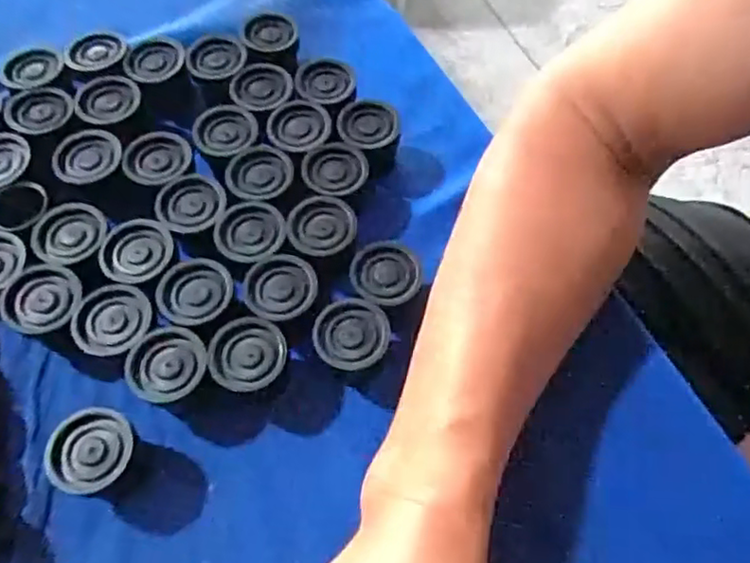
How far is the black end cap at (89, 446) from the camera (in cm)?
28.9
